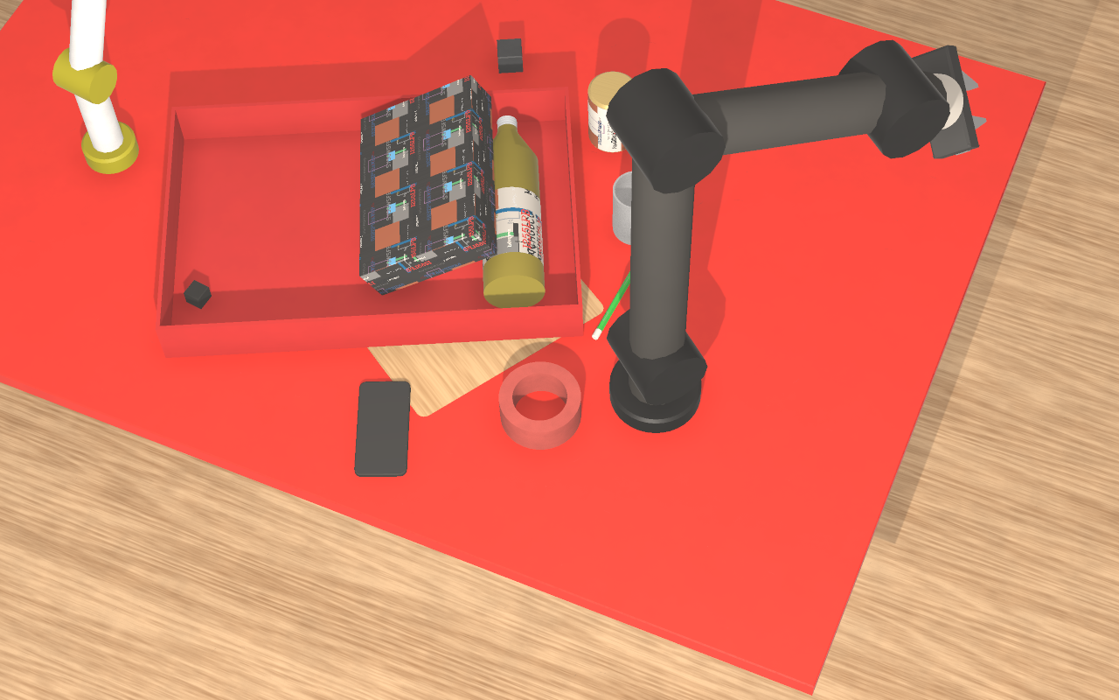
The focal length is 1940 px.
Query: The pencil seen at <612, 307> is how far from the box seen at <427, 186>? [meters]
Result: 0.32 m.
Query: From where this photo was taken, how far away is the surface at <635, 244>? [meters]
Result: 2.39 m.
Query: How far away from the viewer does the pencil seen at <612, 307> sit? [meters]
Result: 2.80 m.
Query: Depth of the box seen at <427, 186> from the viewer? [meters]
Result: 2.80 m.
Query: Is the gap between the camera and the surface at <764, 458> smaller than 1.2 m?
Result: No.
